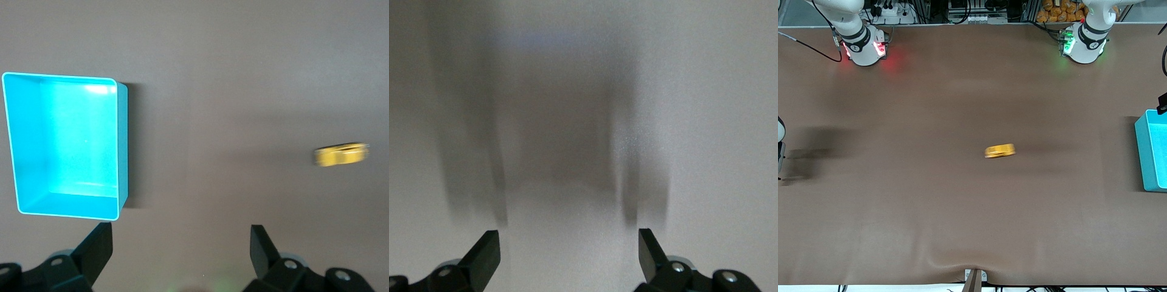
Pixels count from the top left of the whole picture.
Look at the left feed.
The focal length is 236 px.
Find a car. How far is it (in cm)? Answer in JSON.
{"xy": [341, 154], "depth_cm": 58.7}
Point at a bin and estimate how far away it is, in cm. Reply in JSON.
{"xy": [123, 146], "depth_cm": 57.9}
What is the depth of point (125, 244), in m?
0.68
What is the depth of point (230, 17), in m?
0.54
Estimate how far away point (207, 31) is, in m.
0.55
